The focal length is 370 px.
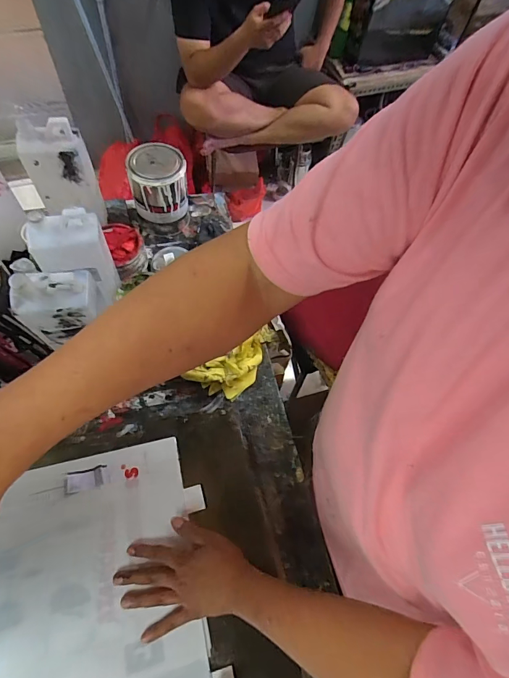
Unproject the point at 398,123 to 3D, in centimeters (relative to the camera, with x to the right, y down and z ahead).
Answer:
(9.2, -13.9, 24.1)

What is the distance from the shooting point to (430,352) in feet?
0.823

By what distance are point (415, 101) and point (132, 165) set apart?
59.0 centimetres

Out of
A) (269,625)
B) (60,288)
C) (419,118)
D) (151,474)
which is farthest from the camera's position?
(151,474)

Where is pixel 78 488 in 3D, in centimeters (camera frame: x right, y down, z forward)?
(-26.5, 22.5, 56.4)

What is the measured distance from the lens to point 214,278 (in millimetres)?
298

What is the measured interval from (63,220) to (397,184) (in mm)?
456

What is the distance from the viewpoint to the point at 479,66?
0.206 meters

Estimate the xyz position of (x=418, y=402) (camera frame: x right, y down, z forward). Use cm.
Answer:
(11.5, 4.5, 26.3)

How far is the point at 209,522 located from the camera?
0.566 metres

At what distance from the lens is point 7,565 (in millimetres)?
509

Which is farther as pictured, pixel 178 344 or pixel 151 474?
pixel 151 474

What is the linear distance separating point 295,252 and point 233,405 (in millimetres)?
412

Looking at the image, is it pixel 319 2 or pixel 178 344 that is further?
pixel 319 2

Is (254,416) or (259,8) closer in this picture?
(254,416)

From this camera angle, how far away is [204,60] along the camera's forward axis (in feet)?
4.051

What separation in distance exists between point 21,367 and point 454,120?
64.7 centimetres

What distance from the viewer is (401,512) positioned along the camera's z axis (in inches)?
11.23

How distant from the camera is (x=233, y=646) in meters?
0.510

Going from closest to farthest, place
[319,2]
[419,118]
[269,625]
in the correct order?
[419,118]
[269,625]
[319,2]

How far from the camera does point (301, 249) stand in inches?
11.34

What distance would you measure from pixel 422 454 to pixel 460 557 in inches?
2.48

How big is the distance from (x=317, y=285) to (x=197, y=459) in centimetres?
40.9
